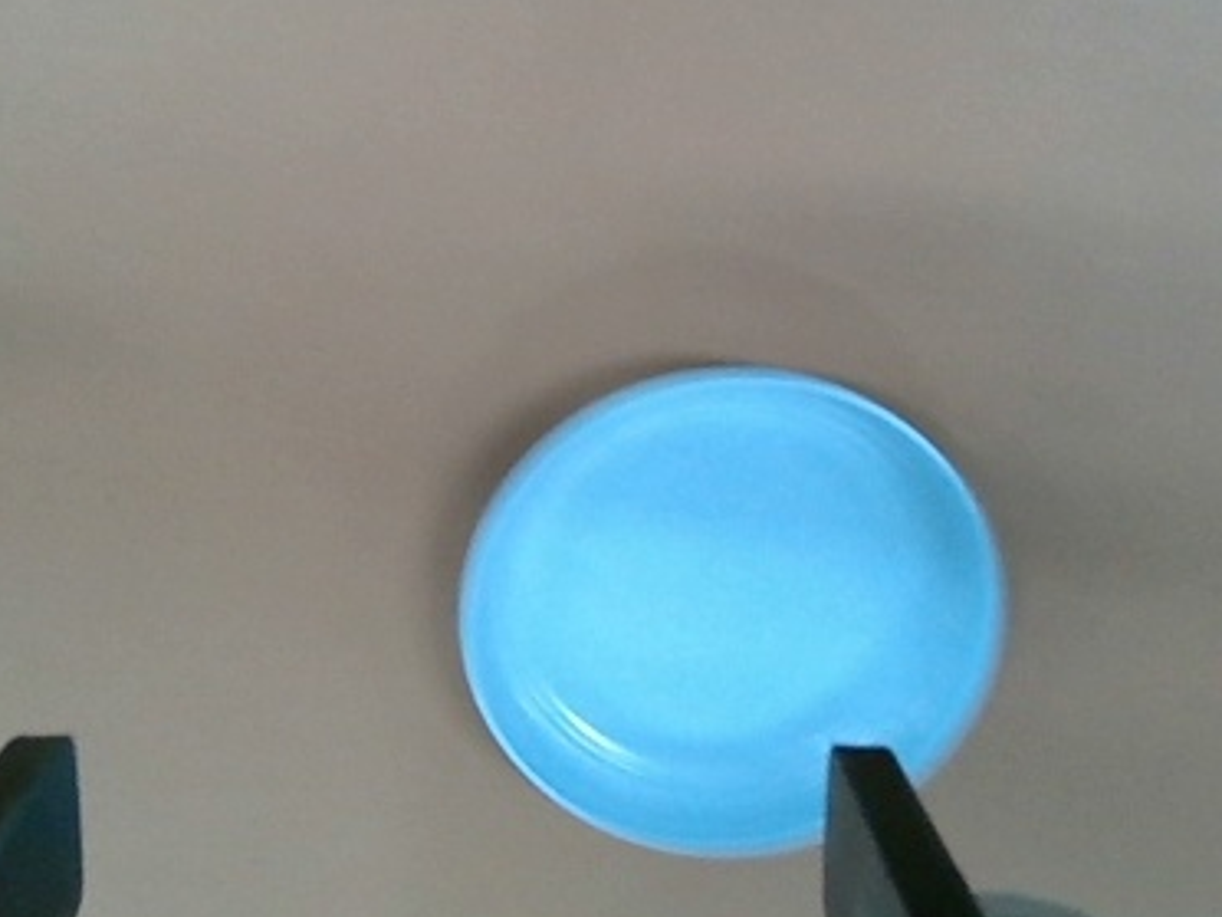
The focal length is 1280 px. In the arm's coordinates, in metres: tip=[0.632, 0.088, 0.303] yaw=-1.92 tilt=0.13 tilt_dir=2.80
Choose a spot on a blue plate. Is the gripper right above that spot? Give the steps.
Blue plate: at (734, 573)
Going straight down, the gripper lands at: (510, 271)
Offset right in the picture ≈ 0.083 m
Offset up in the picture ≈ -0.118 m
Picture right, in the arm's axes = (cos(yaw), sin(yaw)) = (cos(-1.92), sin(-1.92)) = (-0.342, -0.940)
Picture up, in the arm's axes = (-sin(yaw), cos(yaw)) = (0.940, -0.342)
Move = offset right × picture right + offset up × picture up = 0.083 × (-0.342, -0.940) + (-0.118) × (0.940, -0.342) = (-0.139, -0.038) m
Goal = tip + move = (0.632, 0.088) + (-0.139, -0.038) = (0.493, 0.050) m
Distance to move = √((-0.139)² + (-0.038)²) = 0.144 m
Lined up (within 0.02 m)? 0.144 ≥ 0.02, so no
